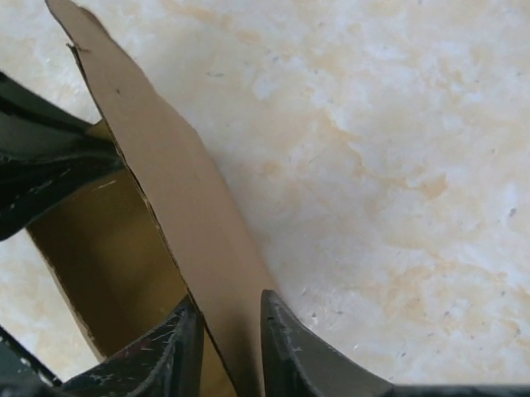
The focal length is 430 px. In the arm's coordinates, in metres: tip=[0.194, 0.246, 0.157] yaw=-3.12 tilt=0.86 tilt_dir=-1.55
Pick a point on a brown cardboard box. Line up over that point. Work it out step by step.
Brown cardboard box: at (146, 240)
Where the gripper would land: (235, 268)
Offset right in the image: about -0.060 m
Offset up in the image: about 0.018 m
Image right, in the arm's axes = (cos(yaw), sin(yaw)) = (cos(-3.12), sin(-3.12)) = (-1.000, -0.022)
Image up, in the arm's axes = (-sin(yaw), cos(yaw)) = (0.022, -1.000)
Move = offset right * image right + offset up * image up = -0.060 * (-1.000, -0.022) + 0.018 * (0.022, -1.000) = (0.060, -0.017) m
Target = tip + move = (0.194, 0.246) + (0.060, -0.017) = (0.254, 0.229) m
Distance to move = sqrt(0.060^2 + (-0.017)^2) = 0.062 m
Lined up already (within 0.02 m)? 0.062 >= 0.02, so no
